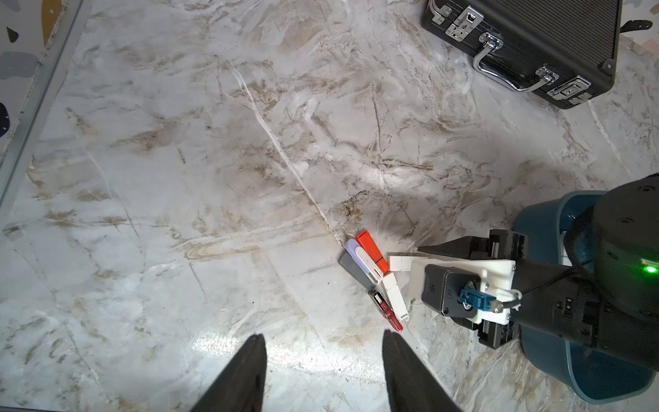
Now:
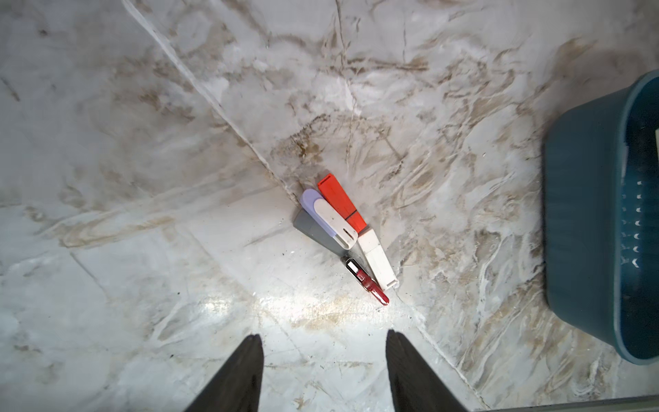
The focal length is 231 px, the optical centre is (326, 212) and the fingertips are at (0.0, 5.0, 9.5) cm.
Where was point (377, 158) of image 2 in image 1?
[397, 222]
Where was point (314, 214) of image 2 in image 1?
[355, 256]
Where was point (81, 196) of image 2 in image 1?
[205, 225]
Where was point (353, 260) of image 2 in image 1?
[378, 293]
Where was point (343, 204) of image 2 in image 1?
[374, 252]
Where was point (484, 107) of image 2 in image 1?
[470, 197]
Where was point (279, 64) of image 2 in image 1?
[340, 157]
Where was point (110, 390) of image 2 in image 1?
[190, 374]
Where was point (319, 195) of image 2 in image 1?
[358, 244]
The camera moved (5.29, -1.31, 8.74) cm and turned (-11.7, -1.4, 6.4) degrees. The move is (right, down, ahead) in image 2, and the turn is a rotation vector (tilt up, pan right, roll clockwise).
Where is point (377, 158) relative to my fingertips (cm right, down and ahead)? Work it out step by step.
Match in image 1: (397, 222)
Lens distortion: small
With the camera's turn undone = (397, 222) rotated by (11.7, 1.4, -6.4) degrees = (402, 166)
Shift in x = 402 - 377 = 25 px
Pixels from centre = 402 - 326 = 76 px
Depth = (focal length · move right - pixels from centre · move ahead) / shift = (231 · 5.29 - 76 · 8.74) / 25 = (1221.99 - 664.24) / 25 = 557.75 / 25 = 22.3 cm
Right of the camera ≈ 4.9 cm
Down from the camera ≈ -4.9 cm
Offset = (right, down, depth) - fingertips = (4.9, -4.9, 22.3) - (0.0, 5.0, 9.5) = (4.9, -9.9, 12.8) cm
Between the fingers? no
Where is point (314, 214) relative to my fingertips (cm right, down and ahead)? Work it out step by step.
Match in image 1: (355, 256)
Lens distortion: small
With the camera's turn undone = (355, 256) rotated by (11.7, 1.4, -6.4) degrees = (362, 205)
Shift in x = 362 - 314 = 48 px
Pixels from centre = 362 - 326 = 36 px
Depth = (focal length · move right - pixels from centre · move ahead) / shift = (231 · 5.29 - 36 · 8.74) / 48 = (1221.99 - 314.64) / 48 = 907.35 / 48 = 18.9 cm
Right of the camera = (x - centre x) · depth / focal length = (314 - 326) · 18.9 / 231 = -1.0 cm
Down from the camera = (y - centre y) · depth / focal length = (214 - 212) · 18.9 / 231 = 0.2 cm
Offset = (right, down, depth) - fingertips = (-1.0, 0.2, 18.9) - (0.0, 5.0, 9.5) = (-1.0, -4.8, 9.4) cm
Between the fingers? no
